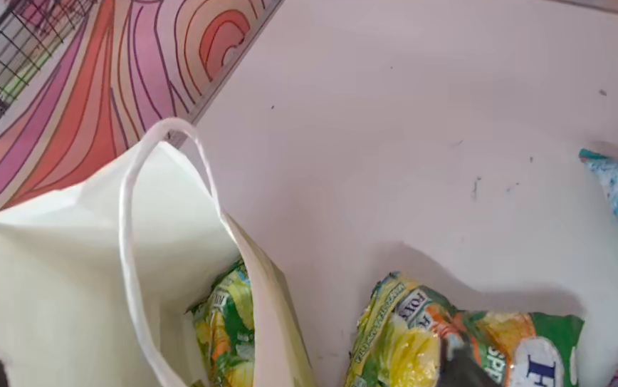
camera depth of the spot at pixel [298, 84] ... 56.8 cm.
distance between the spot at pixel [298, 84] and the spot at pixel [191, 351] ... 29.8 cm.
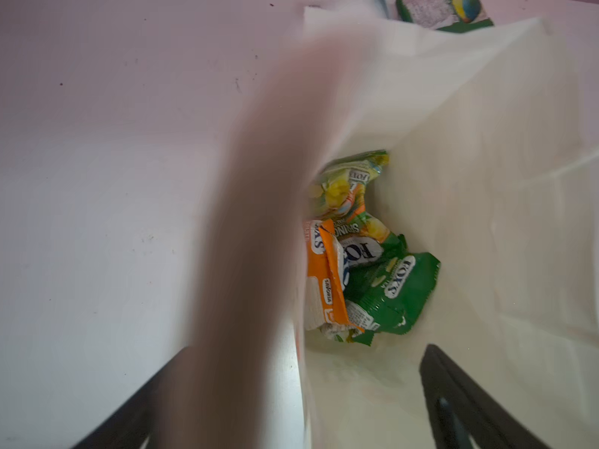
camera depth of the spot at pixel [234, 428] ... 33.2 cm.
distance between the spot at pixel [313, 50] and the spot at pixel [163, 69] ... 22.0 cm.
